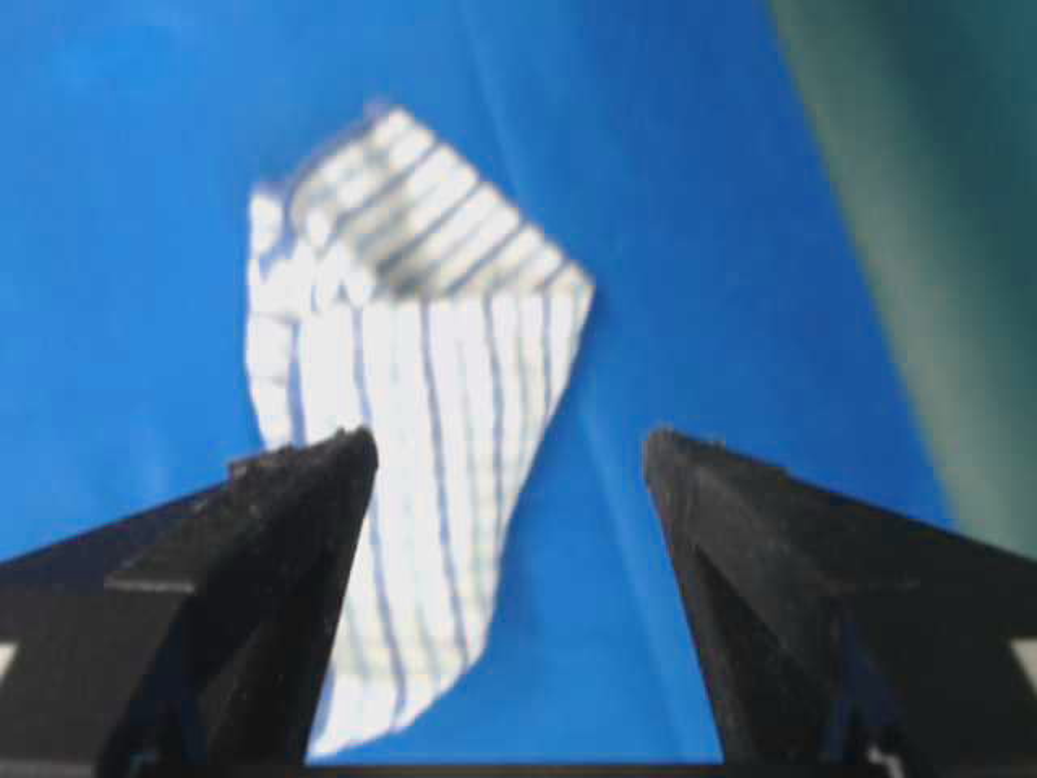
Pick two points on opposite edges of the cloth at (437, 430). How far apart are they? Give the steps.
Actual size ~ 24.1 cm
Edges: (382, 108), (476, 658)
Apparent size = sqrt((476 - 382)**2 + (658 - 108)**2) = 558 px
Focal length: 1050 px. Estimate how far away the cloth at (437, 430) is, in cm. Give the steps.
Distance = focal length * actual size / apparent size = 1050 * 24.1 / 558 = 45.3 cm
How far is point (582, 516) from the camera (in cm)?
44.4
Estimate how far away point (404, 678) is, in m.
0.403
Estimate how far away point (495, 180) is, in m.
0.472
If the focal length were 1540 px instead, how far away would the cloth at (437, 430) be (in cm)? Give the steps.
Distance = focal length * actual size / apparent size = 1540 * 24.1 / 558 = 66.5 cm
